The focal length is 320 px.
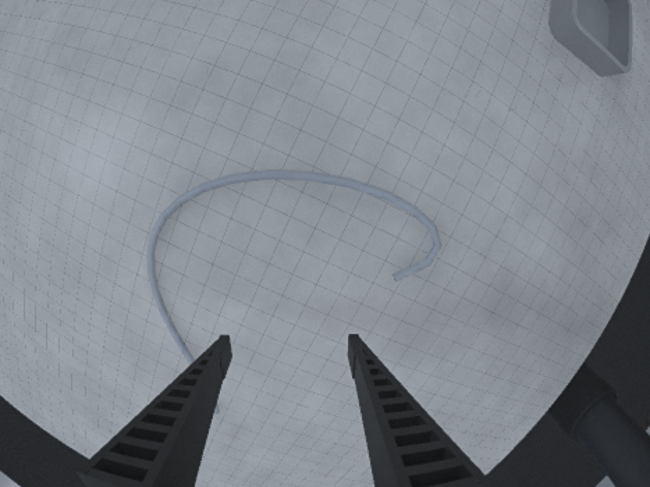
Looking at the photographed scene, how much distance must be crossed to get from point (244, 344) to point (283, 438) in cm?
11.4

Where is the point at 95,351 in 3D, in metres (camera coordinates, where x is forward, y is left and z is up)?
(0.235, 0.213, -0.102)

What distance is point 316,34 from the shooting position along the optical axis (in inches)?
7.16

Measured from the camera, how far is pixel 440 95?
0.642 ft

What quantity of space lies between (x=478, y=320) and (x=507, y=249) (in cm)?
6.3

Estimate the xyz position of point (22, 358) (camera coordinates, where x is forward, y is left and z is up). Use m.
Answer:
(0.238, 0.348, -0.135)

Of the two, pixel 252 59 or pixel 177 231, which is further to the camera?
pixel 177 231

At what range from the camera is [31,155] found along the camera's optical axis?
187mm

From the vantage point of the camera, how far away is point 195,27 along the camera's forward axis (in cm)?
17.5

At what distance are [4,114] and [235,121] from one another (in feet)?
0.788

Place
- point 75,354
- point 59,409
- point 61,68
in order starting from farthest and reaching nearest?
point 59,409 > point 75,354 > point 61,68

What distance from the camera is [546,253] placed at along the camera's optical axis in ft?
0.754

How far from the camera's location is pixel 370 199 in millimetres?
212

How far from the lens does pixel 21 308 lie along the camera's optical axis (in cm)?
22.2

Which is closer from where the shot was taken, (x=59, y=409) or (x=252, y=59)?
(x=252, y=59)

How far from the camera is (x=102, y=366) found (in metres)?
0.240

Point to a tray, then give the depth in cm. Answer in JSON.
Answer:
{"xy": [595, 24], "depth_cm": 17.4}

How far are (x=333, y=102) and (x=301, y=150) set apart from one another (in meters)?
0.039
